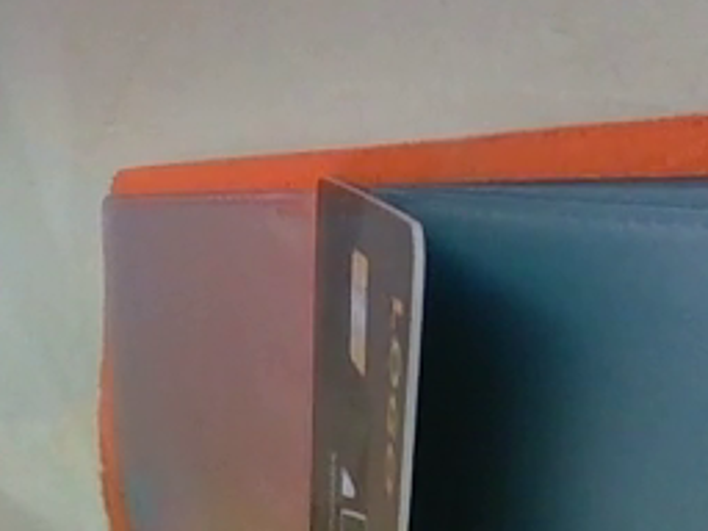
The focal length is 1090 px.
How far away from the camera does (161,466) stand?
0.529 feet

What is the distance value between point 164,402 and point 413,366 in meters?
0.083

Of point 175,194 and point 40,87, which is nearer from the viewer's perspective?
point 175,194

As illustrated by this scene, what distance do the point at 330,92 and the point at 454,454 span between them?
51 millimetres

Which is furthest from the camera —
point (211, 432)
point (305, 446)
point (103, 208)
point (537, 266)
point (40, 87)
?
point (40, 87)

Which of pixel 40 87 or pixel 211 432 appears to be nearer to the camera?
pixel 211 432

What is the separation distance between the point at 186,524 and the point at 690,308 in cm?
9.7

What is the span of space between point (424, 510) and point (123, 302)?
0.277 ft

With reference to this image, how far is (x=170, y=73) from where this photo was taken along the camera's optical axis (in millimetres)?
164

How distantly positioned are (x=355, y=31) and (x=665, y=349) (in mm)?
63

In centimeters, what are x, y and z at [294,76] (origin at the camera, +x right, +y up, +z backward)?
(-0.7, 2.4, -13.8)

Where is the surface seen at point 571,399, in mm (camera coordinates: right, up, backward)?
(18, -11, -87)

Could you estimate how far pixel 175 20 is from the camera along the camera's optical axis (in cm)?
16.2

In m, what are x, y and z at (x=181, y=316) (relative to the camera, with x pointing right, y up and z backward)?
(-0.024, -0.007, -0.154)

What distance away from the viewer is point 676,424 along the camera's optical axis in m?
0.078

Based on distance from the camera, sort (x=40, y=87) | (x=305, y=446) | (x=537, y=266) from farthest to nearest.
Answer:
1. (x=40, y=87)
2. (x=305, y=446)
3. (x=537, y=266)

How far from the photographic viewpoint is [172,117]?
0.164m

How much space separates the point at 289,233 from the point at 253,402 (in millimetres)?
23

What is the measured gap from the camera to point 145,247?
0.166m

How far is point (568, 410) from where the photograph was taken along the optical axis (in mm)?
88

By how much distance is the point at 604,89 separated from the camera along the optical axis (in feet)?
0.323

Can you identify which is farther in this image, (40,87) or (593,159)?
(40,87)

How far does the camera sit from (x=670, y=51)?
9.3 centimetres
